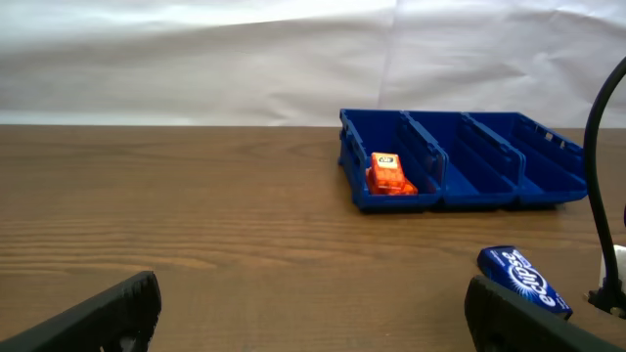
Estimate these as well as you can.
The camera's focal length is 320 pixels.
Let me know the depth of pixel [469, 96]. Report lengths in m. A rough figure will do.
0.60 m.
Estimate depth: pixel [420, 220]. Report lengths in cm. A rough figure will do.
40 cm.
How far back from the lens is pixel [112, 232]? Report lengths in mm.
349 mm.
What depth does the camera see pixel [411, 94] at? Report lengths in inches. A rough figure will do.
23 in.
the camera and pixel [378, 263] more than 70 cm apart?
No.
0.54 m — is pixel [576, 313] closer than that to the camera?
Yes.
